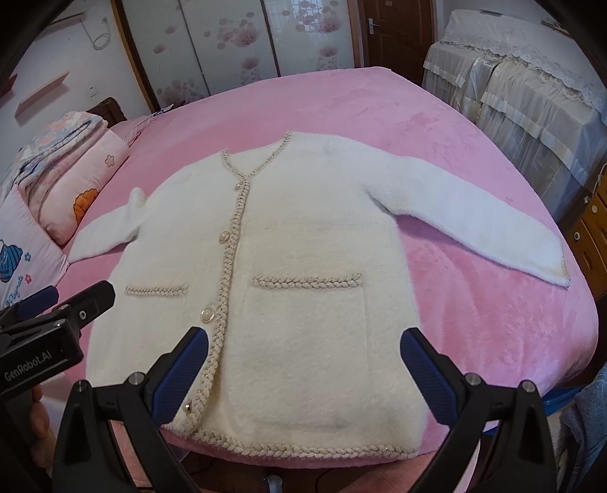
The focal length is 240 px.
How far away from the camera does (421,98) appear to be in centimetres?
67.6

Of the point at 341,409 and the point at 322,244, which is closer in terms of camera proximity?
the point at 341,409

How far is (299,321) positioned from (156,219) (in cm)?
39.2

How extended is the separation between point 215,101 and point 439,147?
1.21m

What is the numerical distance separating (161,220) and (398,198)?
45.8 cm

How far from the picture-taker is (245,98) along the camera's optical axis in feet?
3.20

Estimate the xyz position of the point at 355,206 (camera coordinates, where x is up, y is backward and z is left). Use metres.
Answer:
(0.064, -0.357, -0.081)

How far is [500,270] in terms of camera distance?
0.25m

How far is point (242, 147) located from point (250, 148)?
0.103ft

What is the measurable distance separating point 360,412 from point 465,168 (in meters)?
0.49

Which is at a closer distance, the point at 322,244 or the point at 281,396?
the point at 281,396

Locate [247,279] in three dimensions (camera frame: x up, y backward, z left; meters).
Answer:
(-0.044, -0.305, 0.075)

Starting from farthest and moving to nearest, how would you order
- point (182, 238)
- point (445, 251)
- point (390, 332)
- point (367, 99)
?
point (367, 99) > point (182, 238) > point (445, 251) > point (390, 332)

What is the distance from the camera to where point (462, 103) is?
951mm

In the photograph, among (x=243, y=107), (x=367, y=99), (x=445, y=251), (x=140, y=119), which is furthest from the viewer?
(x=140, y=119)

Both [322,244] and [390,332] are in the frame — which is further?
[322,244]

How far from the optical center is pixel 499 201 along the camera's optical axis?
1.055ft

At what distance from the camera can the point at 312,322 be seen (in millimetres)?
254

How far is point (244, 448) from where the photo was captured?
16.8 cm

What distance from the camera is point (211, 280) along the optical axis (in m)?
0.31

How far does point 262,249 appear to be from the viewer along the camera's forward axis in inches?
13.11

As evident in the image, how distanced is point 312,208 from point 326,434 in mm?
313

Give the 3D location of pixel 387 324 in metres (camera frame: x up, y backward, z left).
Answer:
(-0.087, -0.239, -0.094)
